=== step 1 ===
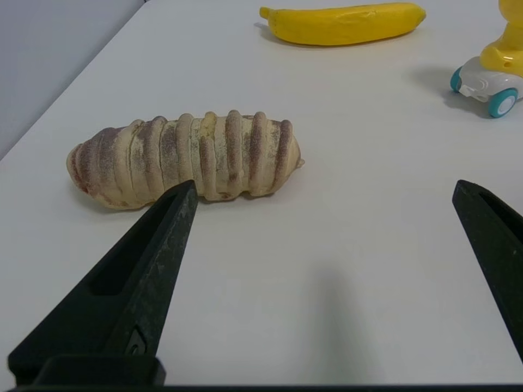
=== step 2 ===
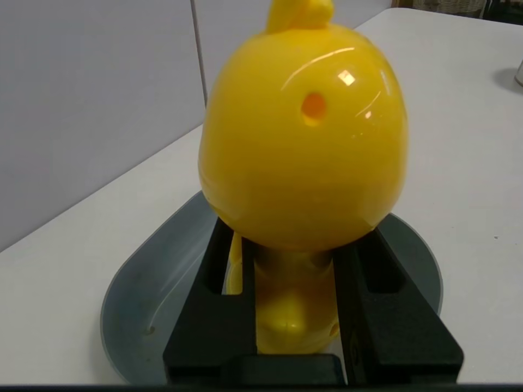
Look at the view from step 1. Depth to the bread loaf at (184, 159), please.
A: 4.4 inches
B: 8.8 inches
B: 8.8 inches
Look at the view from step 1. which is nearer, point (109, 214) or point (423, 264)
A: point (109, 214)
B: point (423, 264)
B: point (423, 264)
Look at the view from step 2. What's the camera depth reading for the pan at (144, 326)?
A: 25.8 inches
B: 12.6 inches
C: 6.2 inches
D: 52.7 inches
C: 6.2 inches
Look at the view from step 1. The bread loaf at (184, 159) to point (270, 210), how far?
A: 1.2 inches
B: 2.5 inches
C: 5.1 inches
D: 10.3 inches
B: 2.5 inches
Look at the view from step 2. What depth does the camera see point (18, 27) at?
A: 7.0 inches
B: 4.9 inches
A: 7.0 inches
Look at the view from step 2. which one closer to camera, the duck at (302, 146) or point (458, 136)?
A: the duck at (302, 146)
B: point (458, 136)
A: the duck at (302, 146)
